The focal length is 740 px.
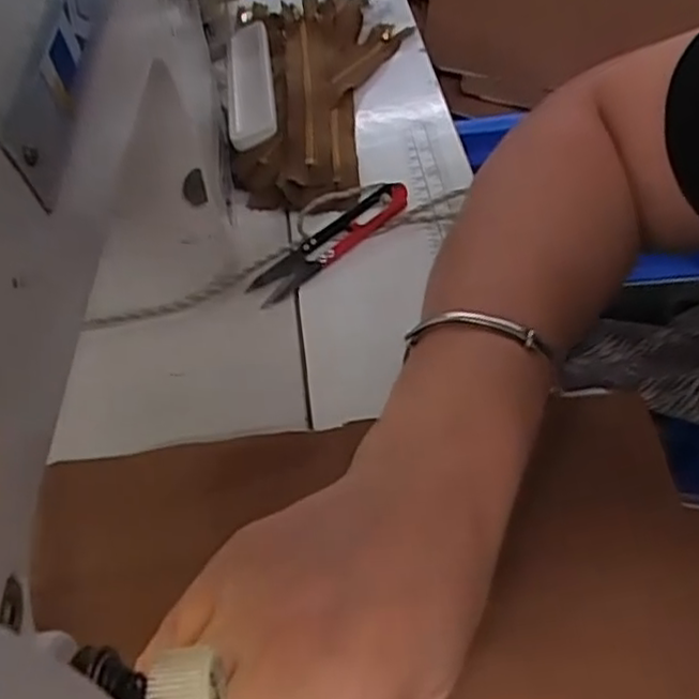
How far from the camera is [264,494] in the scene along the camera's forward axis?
0.31 meters

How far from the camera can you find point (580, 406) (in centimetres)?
32.8

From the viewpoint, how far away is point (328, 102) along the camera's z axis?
0.46 meters

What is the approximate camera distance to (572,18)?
646 mm

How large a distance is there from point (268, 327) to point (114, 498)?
112mm

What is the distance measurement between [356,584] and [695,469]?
686 mm

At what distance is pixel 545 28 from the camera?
63.5cm

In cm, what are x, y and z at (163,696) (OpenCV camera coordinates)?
(-3.5, 6.6, 14.1)

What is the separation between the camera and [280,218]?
0.42 metres

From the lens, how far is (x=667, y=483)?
0.31 meters

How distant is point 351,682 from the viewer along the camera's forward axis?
20.4cm

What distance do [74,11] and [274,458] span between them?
189 mm

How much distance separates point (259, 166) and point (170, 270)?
0.10m

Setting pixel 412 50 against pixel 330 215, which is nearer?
pixel 330 215

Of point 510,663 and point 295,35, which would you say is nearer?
point 510,663

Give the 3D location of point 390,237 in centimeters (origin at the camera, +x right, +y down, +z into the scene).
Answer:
(2.2, -6.1, 40.4)

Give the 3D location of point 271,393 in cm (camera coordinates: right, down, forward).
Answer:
(-3.7, 2.1, 34.8)

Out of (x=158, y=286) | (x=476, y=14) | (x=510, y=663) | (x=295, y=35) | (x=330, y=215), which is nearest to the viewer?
(x=510, y=663)

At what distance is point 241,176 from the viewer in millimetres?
431

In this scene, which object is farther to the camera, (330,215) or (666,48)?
(330,215)

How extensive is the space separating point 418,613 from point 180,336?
201mm

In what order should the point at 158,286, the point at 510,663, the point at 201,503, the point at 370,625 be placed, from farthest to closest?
the point at 158,286 > the point at 201,503 > the point at 510,663 > the point at 370,625

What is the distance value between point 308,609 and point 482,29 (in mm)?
555
